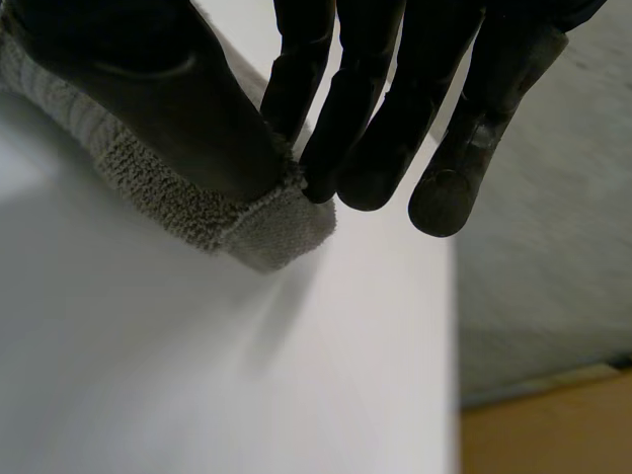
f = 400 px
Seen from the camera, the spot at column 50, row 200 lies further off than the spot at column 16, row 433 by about 28 mm.
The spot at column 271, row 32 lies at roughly 352 mm from the camera.
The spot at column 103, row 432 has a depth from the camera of 125 mm.
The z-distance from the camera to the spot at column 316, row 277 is 231 mm.
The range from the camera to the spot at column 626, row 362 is 728 mm.
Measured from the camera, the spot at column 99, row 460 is 121 mm away.
